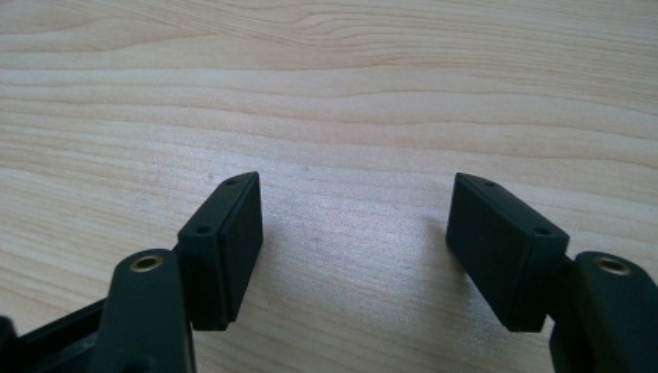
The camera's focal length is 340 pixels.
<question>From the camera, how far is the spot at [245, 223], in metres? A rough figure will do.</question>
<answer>0.08 metres.</answer>
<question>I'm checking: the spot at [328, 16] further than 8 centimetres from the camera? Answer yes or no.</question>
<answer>Yes.</answer>
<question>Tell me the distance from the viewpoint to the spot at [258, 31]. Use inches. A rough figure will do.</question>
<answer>6 inches.</answer>
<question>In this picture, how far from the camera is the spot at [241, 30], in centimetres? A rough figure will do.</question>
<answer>16 centimetres.</answer>
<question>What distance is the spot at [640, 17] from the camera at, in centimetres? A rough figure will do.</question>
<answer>17 centimetres.</answer>
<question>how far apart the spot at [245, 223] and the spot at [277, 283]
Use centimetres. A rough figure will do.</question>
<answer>3 centimetres.</answer>
